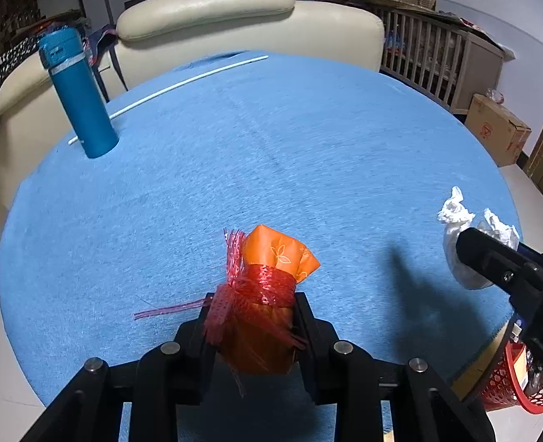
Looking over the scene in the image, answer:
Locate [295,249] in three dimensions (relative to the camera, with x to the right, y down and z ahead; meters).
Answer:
(0.011, 0.013, 0.119)

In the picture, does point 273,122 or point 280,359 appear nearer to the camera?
point 280,359

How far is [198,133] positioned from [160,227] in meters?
0.177

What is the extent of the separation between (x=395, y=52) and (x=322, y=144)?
2238mm

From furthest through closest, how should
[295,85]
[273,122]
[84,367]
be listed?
1. [295,85]
2. [273,122]
3. [84,367]

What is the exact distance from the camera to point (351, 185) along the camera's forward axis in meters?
0.266

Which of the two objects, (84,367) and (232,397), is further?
(232,397)

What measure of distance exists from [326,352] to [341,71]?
2.119ft

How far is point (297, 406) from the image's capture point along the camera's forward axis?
0.135 metres

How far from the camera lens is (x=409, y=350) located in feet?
0.507

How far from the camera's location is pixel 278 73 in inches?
20.43

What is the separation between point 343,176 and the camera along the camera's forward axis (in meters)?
0.276

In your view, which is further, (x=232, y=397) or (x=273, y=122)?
(x=273, y=122)

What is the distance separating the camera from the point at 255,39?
627 millimetres

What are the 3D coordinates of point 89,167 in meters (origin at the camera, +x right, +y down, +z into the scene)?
(-0.284, -0.090, 0.323)

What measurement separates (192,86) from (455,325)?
612 mm

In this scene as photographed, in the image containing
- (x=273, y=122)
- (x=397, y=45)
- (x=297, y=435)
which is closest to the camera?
(x=297, y=435)

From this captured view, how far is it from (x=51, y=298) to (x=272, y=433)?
0.788 ft

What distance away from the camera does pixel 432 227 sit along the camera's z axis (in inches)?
8.94

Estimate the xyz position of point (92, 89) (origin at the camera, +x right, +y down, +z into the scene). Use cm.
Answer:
(-26.0, -20.2, 27.5)

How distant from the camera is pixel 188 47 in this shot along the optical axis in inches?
23.23

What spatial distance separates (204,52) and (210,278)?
2.296 ft

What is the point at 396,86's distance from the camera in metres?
0.492
